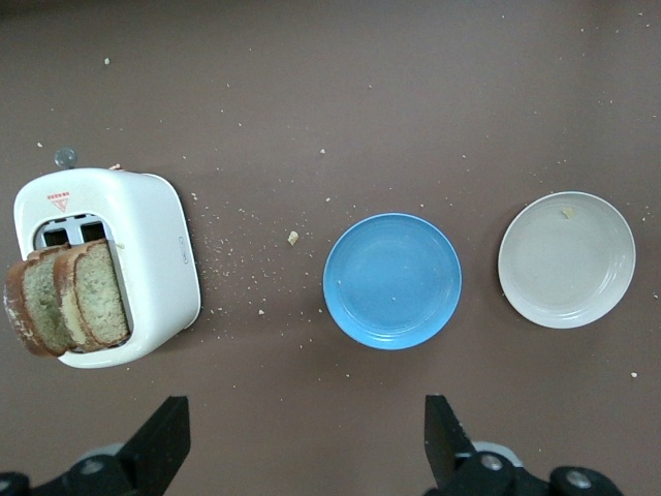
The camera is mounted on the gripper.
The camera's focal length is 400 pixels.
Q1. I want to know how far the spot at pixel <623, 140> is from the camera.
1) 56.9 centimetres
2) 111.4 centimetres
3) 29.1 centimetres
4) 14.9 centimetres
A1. 1) 56.9 centimetres

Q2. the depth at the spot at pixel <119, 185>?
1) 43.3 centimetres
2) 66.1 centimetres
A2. 1) 43.3 centimetres

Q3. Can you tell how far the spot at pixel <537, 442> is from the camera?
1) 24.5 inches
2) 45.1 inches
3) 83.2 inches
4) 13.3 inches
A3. 1) 24.5 inches

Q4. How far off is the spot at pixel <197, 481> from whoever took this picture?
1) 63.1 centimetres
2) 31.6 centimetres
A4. 1) 63.1 centimetres

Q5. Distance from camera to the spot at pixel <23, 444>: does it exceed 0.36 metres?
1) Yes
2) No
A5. 1) Yes

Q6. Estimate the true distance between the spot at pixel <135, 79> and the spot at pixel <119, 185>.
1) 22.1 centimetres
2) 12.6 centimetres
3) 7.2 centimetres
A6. 1) 22.1 centimetres

